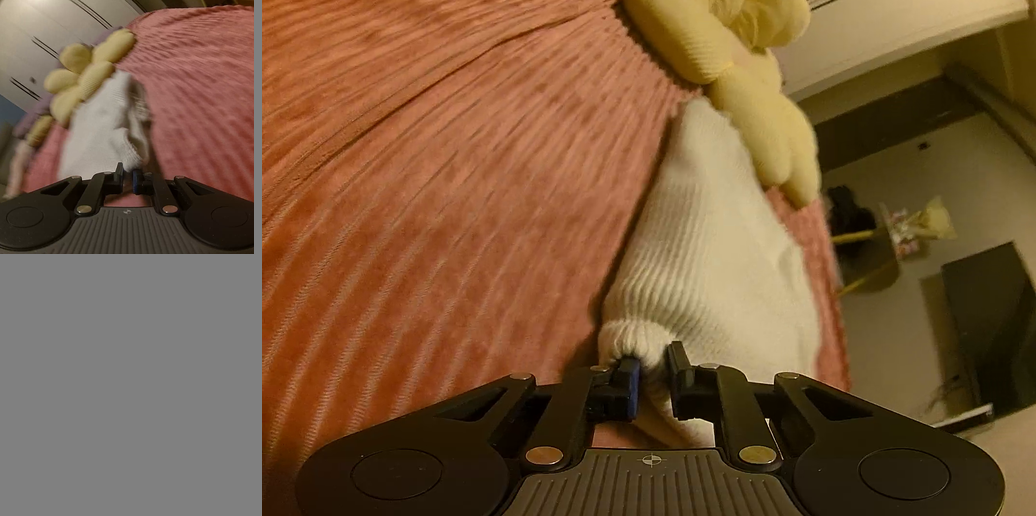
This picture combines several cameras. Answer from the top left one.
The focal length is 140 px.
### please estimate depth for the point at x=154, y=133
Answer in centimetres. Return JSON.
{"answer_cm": 18.1}

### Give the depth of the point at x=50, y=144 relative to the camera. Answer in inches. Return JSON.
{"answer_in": 25.2}

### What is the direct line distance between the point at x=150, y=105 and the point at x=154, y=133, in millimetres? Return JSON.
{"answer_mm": 53}

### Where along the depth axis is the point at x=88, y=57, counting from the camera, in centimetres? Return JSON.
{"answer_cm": 67.6}

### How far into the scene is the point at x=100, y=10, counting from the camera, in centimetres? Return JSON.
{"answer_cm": 147.5}

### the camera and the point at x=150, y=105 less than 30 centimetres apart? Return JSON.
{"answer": true}

